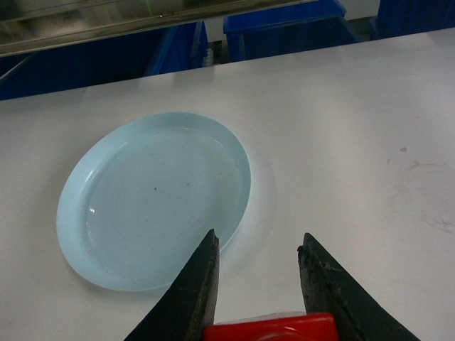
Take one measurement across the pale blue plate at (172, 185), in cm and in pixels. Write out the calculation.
True size ≈ 18.4 cm
Endpoints: (66, 257), (239, 141)
Apparent size = √((239 − 66)² + (257 − 141)²) = 208 px
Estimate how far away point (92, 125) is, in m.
0.35
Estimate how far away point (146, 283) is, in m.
0.23
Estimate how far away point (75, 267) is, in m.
0.23
